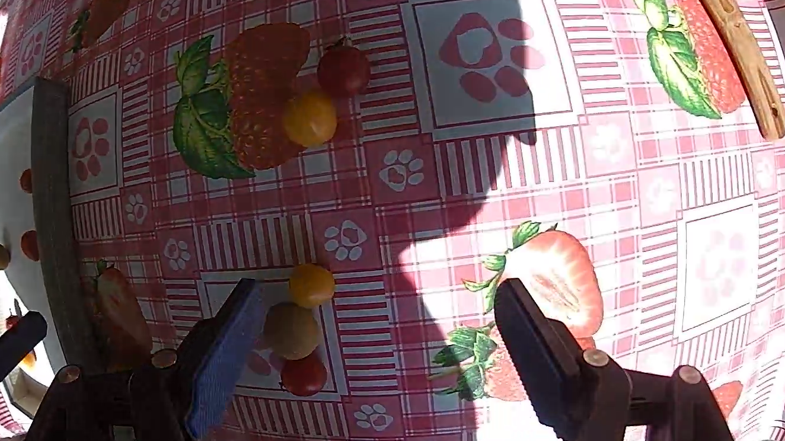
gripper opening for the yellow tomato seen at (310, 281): 2.0 cm
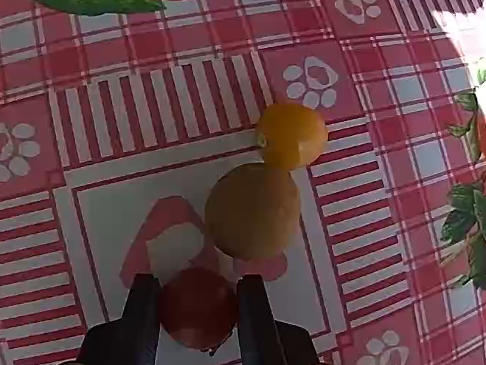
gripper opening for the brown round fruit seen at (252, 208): 2.5 cm
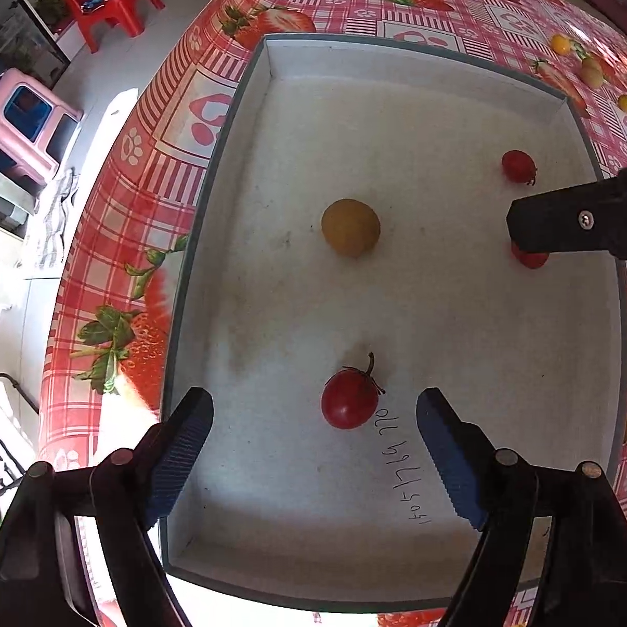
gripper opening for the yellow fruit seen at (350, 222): 2.5 cm
